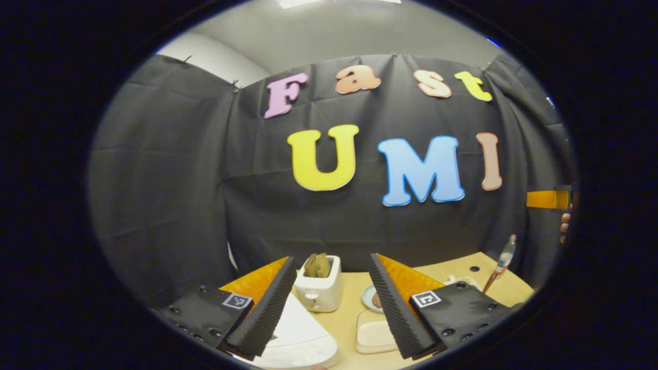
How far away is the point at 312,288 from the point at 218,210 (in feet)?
2.529

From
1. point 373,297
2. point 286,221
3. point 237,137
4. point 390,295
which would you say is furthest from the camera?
point 237,137

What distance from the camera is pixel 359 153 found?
68.8 cm

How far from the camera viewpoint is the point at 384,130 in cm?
66.1

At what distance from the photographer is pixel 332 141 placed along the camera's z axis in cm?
73.9

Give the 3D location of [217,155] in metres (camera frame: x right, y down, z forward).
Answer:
(-0.716, -0.229, 0.844)

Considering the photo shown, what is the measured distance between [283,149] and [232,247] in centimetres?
79.2

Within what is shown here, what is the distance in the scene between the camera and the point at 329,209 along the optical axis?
2.370 ft

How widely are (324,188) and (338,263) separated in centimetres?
36.6

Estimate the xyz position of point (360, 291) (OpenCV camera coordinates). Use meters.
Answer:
(0.127, 0.496, 0.555)

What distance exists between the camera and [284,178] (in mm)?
767

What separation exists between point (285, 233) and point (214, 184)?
0.554m

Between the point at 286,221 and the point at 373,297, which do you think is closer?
the point at 373,297

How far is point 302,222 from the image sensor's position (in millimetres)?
756

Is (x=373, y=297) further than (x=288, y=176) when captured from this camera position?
No

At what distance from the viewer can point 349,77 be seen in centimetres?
72.9

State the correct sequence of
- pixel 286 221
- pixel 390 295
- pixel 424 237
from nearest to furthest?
1. pixel 390 295
2. pixel 424 237
3. pixel 286 221

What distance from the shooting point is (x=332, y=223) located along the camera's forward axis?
0.724 meters

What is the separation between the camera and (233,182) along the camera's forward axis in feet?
2.781

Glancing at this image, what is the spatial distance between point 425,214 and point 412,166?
242 mm

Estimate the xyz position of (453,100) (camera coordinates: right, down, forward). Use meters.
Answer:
(0.610, -0.485, 0.528)

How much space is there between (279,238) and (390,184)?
2.048ft

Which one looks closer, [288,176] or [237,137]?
[288,176]
